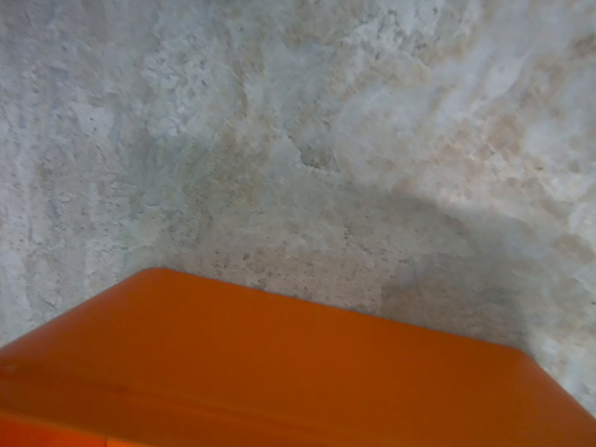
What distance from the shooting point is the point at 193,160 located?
0.328ft

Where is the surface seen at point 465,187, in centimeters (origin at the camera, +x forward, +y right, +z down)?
(9.0, 6.1, -1.2)

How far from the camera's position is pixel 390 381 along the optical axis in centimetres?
7.0

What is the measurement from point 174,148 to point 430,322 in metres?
0.12

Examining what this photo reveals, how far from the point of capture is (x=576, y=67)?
79 millimetres

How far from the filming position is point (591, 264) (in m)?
0.09

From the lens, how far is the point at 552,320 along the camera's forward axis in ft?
0.31

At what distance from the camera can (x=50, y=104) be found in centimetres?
10.2

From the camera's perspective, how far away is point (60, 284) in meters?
0.12

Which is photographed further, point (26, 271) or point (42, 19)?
point (26, 271)

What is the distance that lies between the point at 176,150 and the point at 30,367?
6.8 centimetres

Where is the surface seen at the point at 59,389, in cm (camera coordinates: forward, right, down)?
(5.6, -4.8, 3.1)

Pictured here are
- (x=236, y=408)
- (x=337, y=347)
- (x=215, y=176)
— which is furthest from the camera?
(x=215, y=176)

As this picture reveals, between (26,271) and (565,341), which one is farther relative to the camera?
(26,271)

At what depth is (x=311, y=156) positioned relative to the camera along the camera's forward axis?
9.5cm

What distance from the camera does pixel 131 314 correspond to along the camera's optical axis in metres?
0.08

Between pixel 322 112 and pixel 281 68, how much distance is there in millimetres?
19

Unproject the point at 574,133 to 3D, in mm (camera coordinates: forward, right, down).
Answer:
(82, 95, -29)

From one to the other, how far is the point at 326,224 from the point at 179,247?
5.9 centimetres

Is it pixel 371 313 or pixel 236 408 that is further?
pixel 371 313

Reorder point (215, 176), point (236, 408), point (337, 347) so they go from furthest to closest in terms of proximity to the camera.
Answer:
1. point (215, 176)
2. point (337, 347)
3. point (236, 408)

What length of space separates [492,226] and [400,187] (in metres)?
0.04

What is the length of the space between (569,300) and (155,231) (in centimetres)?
16.5
